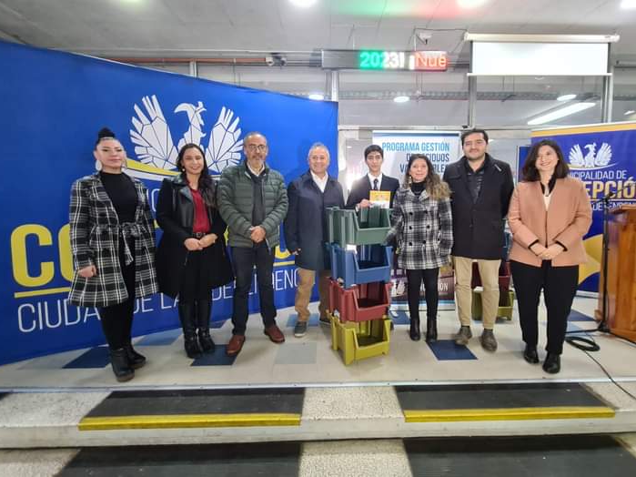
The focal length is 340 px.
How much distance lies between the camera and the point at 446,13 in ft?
14.9

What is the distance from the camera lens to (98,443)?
180 cm

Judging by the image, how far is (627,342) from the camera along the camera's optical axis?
2.68 meters

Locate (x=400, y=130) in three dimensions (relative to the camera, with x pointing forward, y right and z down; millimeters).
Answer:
(3607, 866, -1127)

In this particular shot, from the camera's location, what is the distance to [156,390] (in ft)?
6.77

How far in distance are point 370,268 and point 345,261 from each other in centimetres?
19

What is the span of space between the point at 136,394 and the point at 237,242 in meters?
1.11

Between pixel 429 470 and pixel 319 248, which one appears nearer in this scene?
pixel 429 470

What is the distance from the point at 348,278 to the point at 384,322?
45cm

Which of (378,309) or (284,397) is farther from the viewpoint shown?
(378,309)

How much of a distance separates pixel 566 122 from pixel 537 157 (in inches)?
436

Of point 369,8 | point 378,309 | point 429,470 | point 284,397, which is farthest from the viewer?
point 369,8

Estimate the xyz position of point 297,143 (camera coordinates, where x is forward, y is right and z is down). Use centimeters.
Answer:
(347, -21, -96)

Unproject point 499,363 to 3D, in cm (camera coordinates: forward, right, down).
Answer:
(235, 123, 85)

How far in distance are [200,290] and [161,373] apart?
0.59m

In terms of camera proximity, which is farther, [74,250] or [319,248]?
[319,248]

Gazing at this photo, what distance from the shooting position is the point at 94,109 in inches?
101

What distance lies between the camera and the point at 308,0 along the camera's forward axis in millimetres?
4207

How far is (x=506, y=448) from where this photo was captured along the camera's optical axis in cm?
178

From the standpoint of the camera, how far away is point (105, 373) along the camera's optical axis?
7.50 feet

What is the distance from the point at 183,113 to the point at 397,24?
3552 millimetres

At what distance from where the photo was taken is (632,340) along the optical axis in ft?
8.84

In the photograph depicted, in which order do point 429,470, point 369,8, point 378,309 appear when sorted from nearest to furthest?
point 429,470 < point 378,309 < point 369,8
